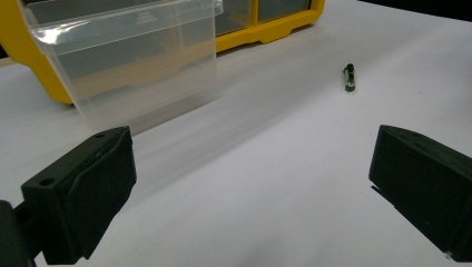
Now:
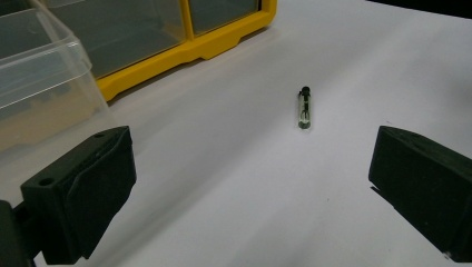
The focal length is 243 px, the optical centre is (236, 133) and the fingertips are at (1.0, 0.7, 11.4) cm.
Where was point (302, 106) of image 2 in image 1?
[347, 76]
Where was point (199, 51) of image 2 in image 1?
[260, 35]
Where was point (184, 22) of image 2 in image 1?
[251, 11]
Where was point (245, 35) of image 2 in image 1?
[295, 27]
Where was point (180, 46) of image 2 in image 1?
[246, 29]
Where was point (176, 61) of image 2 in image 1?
[242, 41]
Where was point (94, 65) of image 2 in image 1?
[184, 34]
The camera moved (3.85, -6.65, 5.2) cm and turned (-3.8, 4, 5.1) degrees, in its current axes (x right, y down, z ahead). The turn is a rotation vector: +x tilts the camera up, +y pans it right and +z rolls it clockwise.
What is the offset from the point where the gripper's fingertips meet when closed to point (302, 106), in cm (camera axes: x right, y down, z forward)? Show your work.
Same point in image 1: (347, 76)
Lens distortion: small
Without the rotation = (347, 76) rotated by (3.8, -4, -5.1) degrees = (323, 52)
Parallax in y = 52 - 106 = -54 px
Pixels from centre = 52 - 133 = -81 px
Depth = (focal length · move down - pixels from centre · move ahead) / parallax = (243 · (-6.65) - (-81) · 5.2) / (-54) = (-1615.95 - (-421.2)) / (-54) = -1194.75 / (-54) = 22.1 cm
Right of the camera = (x - centre x) · depth / focal length = (302 - 236) · 22.1 / 243 = 6.0 cm
Down from the camera = (y - centre y) · depth / focal length = (106 - 133) · 22.1 / 243 = -2.5 cm
Offset = (right, down, depth) - fingertips = (6.0, -2.5, 22.1) - (1.0, 0.7, 11.4) = (5.0, -3.2, 10.7) cm
Between the fingers? no
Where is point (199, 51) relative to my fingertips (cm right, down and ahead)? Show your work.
Same point in image 1: (260, 35)
Lens distortion: small
Without the rotation = (260, 35) rotated by (3.8, -4, -5.1) degrees = (234, 15)
Parallax in y = 15 - 51 = -36 px
Pixels from centre = 15 - 133 = -118 px
Depth = (focal length · move down - pixels from centre · move ahead) / parallax = (243 · (-6.65) - (-118) · 5.2) / (-36) = (-1615.95 - (-613.6)) / (-36) = -1002.35 / (-36) = 27.8 cm
Right of the camera = (x - centre x) · depth / focal length = (199 - 236) · 27.8 / 243 = -4.2 cm
Down from the camera = (y - centre y) · depth / focal length = (51 - 133) · 27.8 / 243 = -9.4 cm
Offset = (right, down, depth) - fingertips = (-4.2, -9.4, 27.8) - (1.0, 0.7, 11.4) = (-5.2, -10.1, 16.4) cm
Between the fingers? no
